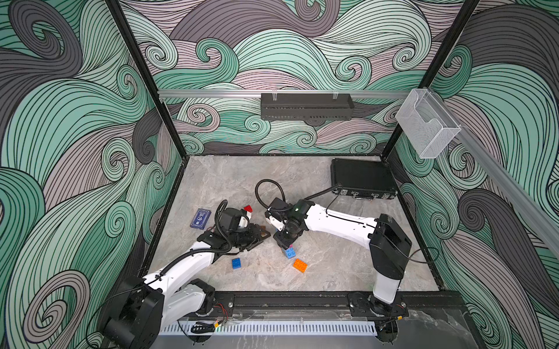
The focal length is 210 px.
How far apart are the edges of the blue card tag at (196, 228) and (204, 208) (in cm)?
9.4
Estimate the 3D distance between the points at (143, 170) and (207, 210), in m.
0.321
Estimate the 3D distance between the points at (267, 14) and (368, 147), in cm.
86.7
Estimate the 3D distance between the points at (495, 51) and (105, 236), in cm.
139.3
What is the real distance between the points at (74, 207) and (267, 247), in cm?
64.5
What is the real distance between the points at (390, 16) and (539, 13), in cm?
37.8
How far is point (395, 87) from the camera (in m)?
0.970
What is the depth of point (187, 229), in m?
0.940
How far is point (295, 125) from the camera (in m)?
1.134
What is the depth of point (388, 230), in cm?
51.9
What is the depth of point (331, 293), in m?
0.789
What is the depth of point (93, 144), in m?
0.659
